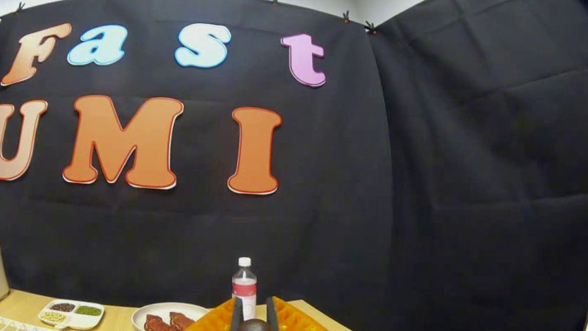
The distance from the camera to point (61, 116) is 59cm.
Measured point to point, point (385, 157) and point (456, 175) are 28cm apart.
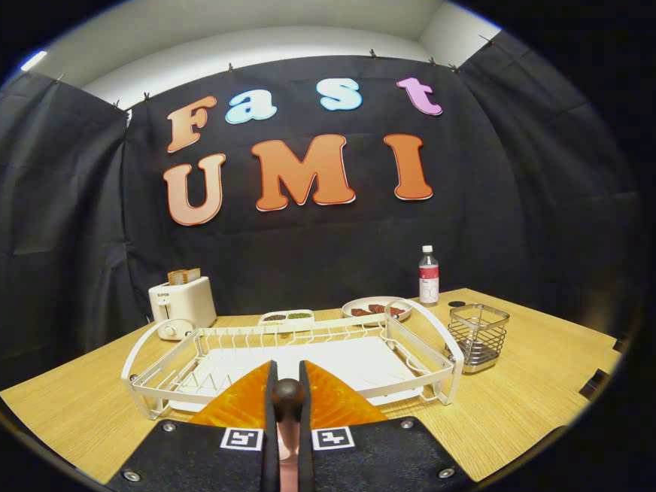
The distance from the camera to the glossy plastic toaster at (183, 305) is 50cm.
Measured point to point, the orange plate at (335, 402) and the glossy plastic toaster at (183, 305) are 55cm apart.
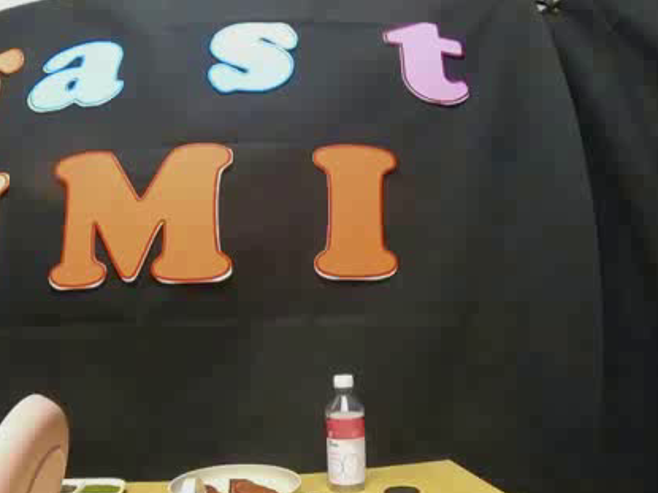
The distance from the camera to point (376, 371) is 90cm.
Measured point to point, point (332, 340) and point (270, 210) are 30cm apart.
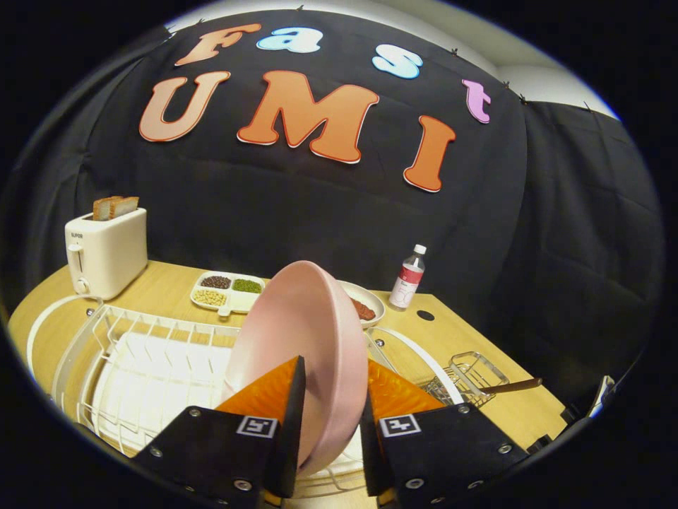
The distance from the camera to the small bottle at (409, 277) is 54cm.
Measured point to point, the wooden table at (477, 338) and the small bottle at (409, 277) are 26cm apart.
